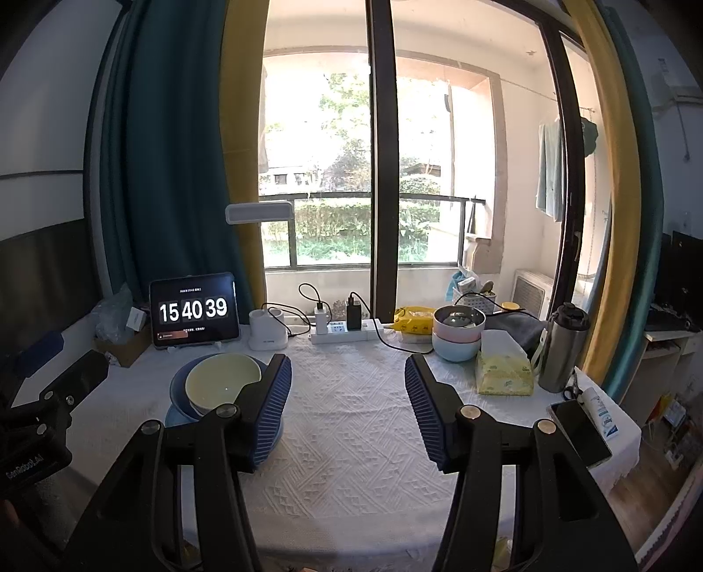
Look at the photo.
Kindly provide the distance between the steel flask at (563, 348) and the light blue bowl at (457, 348). Roughly is fine.
Answer: 23 centimetres.
The steel flask at (563, 348) vs the tablet clock at (193, 310), which is nearer the lens?
Answer: The steel flask.
Is it the tissue pack at (505, 372) or the light blue bowl at (457, 348) that's farther from the camera?
Answer: The light blue bowl.
What's the camera's distance to the surface at (548, 291)? Roughly is fine.
Answer: 179 centimetres.
I need to know if the surface at (249, 163) is closer than 40 centimetres to the camera. (Y/N)
Answer: N.
In terms of depth, which comes first from the camera: the surface at (217, 166) or the surface at (441, 493)?
Answer: The surface at (441, 493).
Say whether the surface at (262, 267) sits closer to the lens than the surface at (533, 236) does. (Y/N)
Answer: Y.
